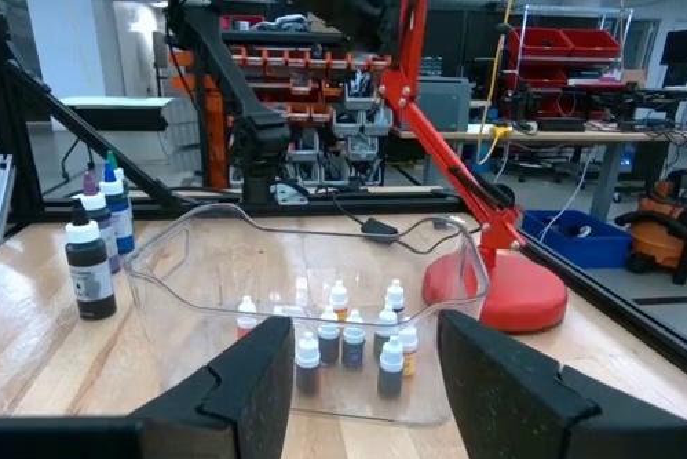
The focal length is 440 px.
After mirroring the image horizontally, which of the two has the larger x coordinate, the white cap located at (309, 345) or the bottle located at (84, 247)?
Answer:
the bottle
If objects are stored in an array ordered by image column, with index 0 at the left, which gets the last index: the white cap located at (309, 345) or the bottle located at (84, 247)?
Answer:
the white cap
